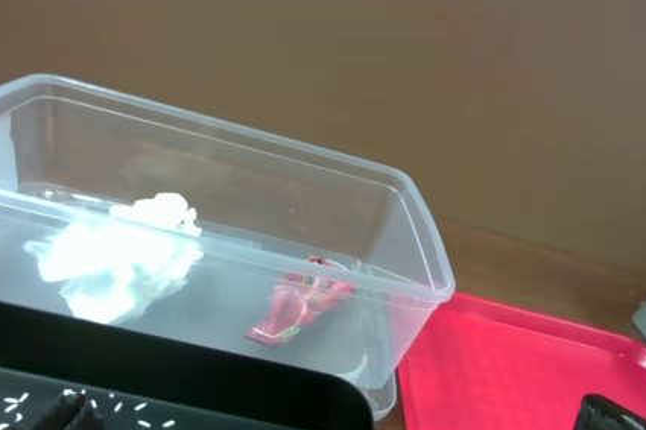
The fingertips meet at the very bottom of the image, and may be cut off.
the red wrapper at <309, 295> sideways correction:
left by 1.6 cm
the tray at <500, 368> sideways correction:
right by 13.7 cm
fingers to the red wrapper at <309, 295> forward along the gripper's pointing direction:
16.9 cm
